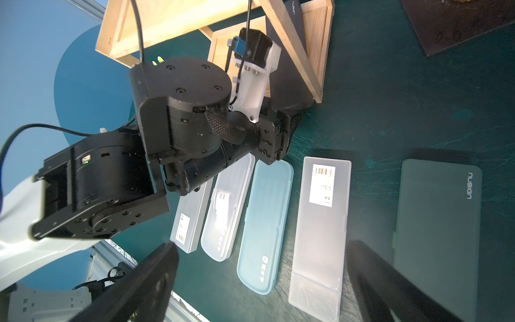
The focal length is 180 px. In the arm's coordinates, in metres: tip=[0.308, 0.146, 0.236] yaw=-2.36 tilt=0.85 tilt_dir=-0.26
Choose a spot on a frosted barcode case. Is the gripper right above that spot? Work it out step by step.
Frosted barcode case: pixel (233, 179)
Spot straight below the gripper: (327, 220)
Gap right in the image ≈ -0.186 m
Gap up in the image ≈ 0.066 m
Image right, in the arm's axes = (cos(yaw), sin(yaw)) = (cos(-2.36), sin(-2.36)) = (-0.710, -0.704)
Image up, in the arm's axes = (-sin(yaw), cos(yaw)) = (0.704, -0.710)
Move = gap right × image right + gap up × image up = -0.186 × (-0.710, -0.704) + 0.066 × (0.704, -0.710) = (0.179, 0.084) m
New position = tip + move = (0.308, 0.146) + (0.179, 0.084) = (0.487, 0.230) m
Distance to move = √(0.179² + 0.084²) = 0.198 m
Lined up (within 0.02 m)? 0.198 ≥ 0.02, so no
